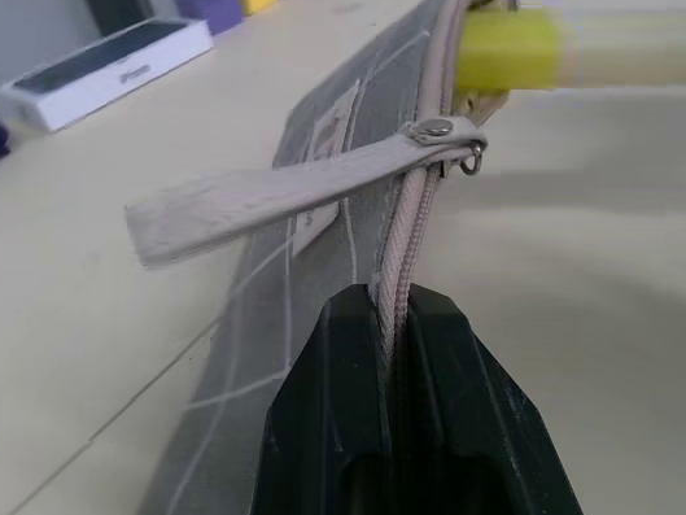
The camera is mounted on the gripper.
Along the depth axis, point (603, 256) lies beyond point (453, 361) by thirteen centimetres.
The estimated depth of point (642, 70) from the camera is fifteen centimetres.
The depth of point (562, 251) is twenty centimetres.
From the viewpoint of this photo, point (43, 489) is sixteen centimetres away.
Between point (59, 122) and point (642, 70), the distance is forty-two centimetres.
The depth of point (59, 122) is forty-two centimetres.
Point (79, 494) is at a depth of sixteen centimetres.
